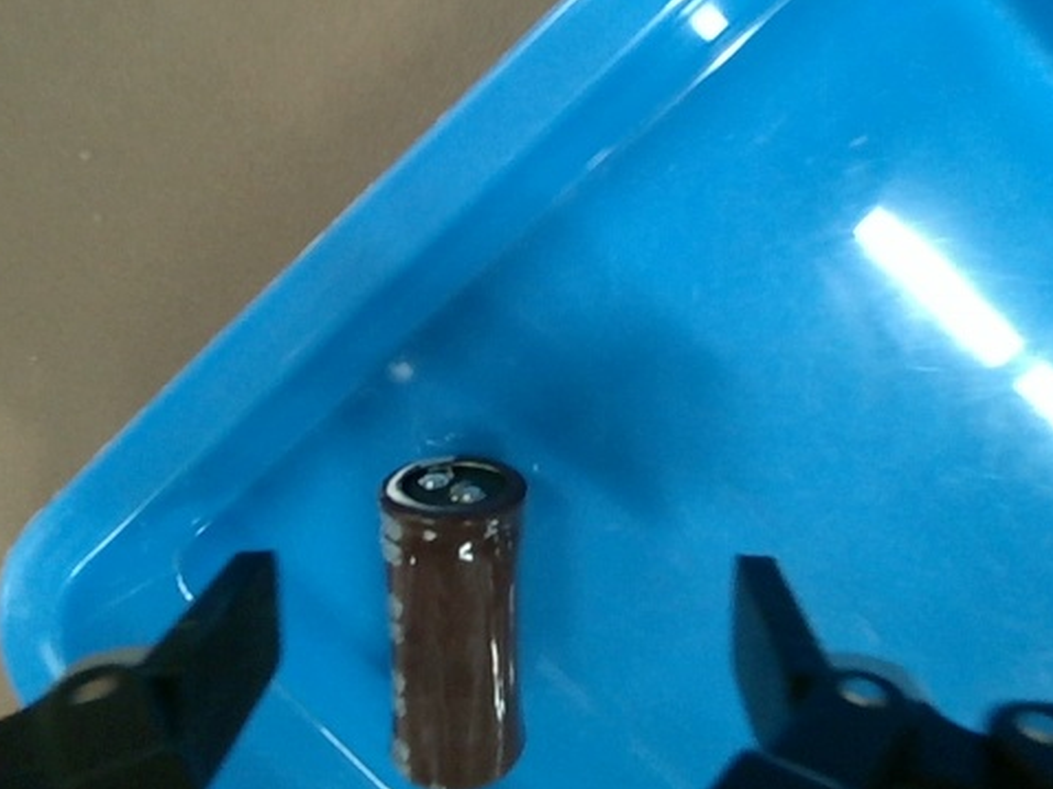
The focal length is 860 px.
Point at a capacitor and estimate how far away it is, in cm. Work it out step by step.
Location: (456, 618)
Edges: (390, 625), (517, 625)
Size in pixels = 517 - 390 = 127 px
Real size ≈ 2.5 cm
Distance from the camera = focal length × real size / size in pixels = 860 × 2.5 / 127 = 16.9 cm
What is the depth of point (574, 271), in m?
0.174
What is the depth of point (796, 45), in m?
0.162
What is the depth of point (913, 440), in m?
0.175
